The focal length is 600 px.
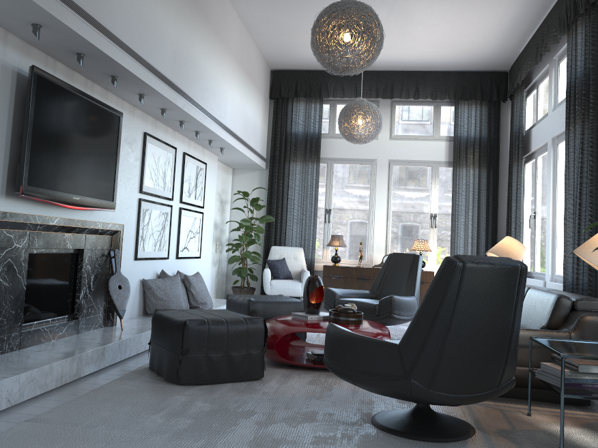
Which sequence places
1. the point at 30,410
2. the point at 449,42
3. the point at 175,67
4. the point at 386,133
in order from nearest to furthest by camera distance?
the point at 30,410, the point at 175,67, the point at 449,42, the point at 386,133

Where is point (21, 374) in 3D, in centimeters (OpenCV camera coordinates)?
(-130, 71, 284)

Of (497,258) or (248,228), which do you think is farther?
(248,228)

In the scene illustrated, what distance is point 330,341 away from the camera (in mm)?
2958

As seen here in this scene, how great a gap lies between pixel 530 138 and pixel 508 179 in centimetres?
73

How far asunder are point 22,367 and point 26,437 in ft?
2.07

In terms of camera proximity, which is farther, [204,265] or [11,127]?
[204,265]

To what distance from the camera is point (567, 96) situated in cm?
541

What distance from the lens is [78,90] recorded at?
3.70 meters

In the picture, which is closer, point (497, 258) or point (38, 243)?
point (497, 258)

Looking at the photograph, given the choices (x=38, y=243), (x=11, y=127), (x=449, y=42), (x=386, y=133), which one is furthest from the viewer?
(x=386, y=133)

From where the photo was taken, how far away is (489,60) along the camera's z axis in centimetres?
762

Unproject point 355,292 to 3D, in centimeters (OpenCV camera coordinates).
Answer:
(55, 67, 596)

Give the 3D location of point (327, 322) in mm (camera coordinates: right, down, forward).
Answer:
(197, 685, 4273)

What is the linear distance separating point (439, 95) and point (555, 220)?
2.64m

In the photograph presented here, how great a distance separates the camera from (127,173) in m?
4.80

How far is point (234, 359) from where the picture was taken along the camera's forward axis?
11.7 ft

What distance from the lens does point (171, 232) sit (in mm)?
5904

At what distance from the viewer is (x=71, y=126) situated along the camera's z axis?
12.0 feet

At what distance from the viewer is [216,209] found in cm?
783

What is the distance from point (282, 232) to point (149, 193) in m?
3.33

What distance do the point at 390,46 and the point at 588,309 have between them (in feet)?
15.1

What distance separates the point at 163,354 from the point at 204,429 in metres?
1.01
